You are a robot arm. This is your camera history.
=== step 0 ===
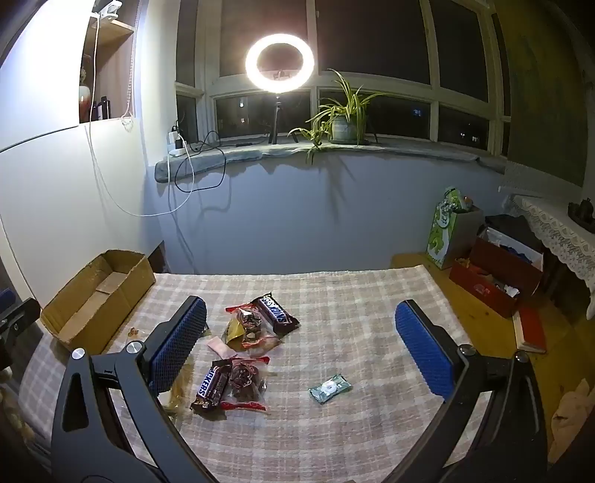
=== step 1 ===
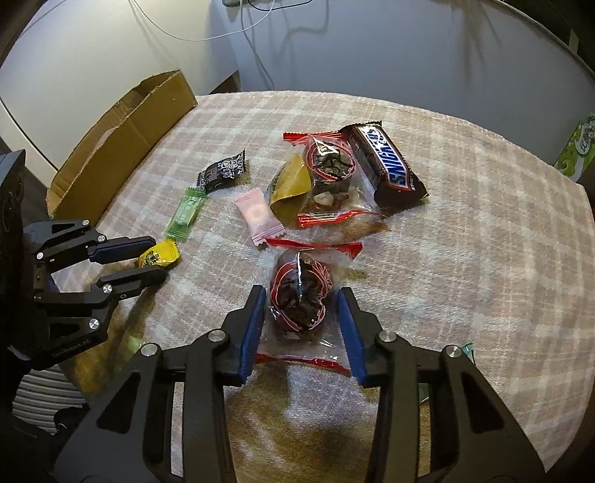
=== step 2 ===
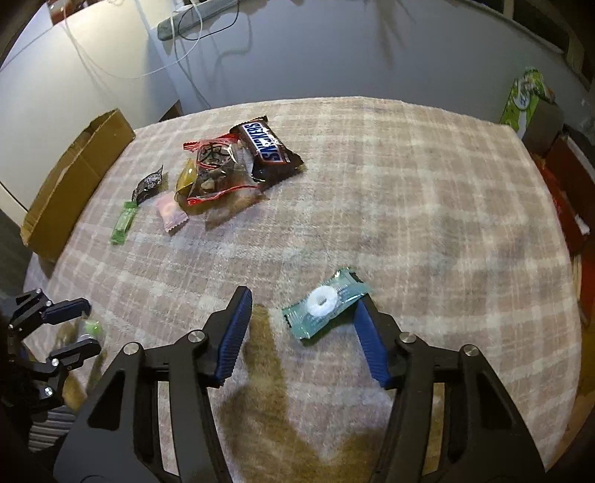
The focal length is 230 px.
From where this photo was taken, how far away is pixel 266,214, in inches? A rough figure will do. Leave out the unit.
6
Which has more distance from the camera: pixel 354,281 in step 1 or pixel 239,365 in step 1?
pixel 354,281 in step 1
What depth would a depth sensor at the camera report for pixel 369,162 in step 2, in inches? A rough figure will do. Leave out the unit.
7
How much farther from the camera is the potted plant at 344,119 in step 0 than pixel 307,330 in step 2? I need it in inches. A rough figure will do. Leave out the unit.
22
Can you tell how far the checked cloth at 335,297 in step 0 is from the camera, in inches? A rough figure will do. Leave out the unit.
15
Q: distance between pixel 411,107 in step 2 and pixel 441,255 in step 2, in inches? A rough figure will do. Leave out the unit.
7
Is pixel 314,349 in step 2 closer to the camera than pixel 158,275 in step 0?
Yes.
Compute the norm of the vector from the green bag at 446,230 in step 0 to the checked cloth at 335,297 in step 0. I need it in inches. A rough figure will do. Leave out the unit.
25
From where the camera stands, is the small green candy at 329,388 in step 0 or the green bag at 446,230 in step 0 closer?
small green candy
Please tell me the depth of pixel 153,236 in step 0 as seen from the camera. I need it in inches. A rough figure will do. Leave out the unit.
31
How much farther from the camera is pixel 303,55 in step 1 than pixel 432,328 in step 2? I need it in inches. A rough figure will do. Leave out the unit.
17
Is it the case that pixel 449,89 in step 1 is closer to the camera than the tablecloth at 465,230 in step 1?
No.
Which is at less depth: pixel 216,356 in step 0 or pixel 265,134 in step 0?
pixel 216,356 in step 0
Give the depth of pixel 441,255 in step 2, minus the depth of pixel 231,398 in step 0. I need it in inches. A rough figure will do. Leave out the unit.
-3
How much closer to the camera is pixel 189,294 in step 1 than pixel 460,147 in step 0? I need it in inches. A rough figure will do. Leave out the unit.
49
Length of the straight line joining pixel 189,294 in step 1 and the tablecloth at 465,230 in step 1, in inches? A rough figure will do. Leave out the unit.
8
